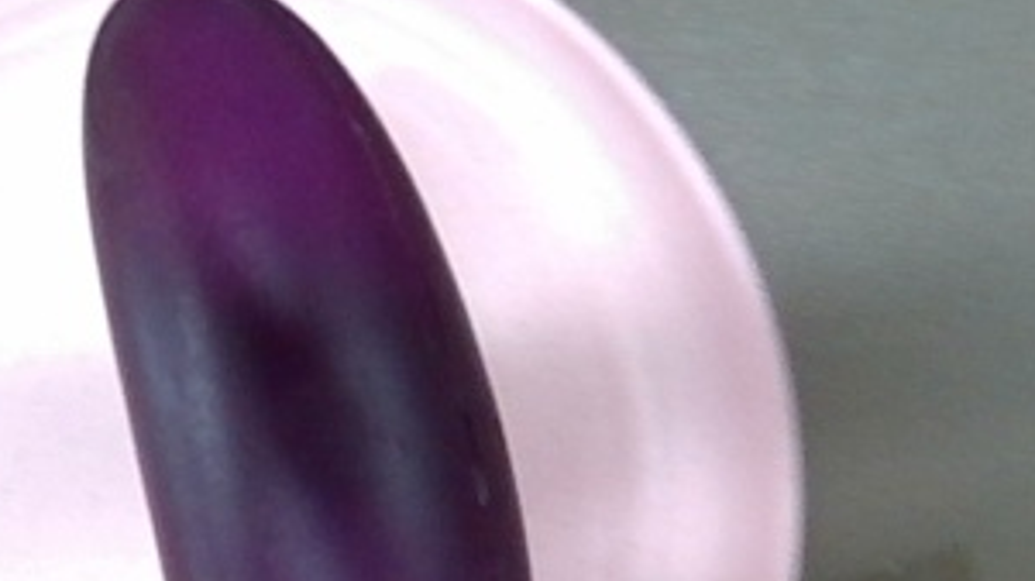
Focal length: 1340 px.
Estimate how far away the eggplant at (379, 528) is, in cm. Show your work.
Physical span ≈ 3.9 cm
Opposite edges: (164, 560), (518, 508)
Span in the image = √((518 - 164)² + (560 - 508)²) = 358 px
Depth = focal length · physical span / span in the image = 1340 · 3.9 / 358 = 14.6 cm
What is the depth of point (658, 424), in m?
0.21
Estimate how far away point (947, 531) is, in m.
0.22
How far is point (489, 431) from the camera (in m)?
0.15
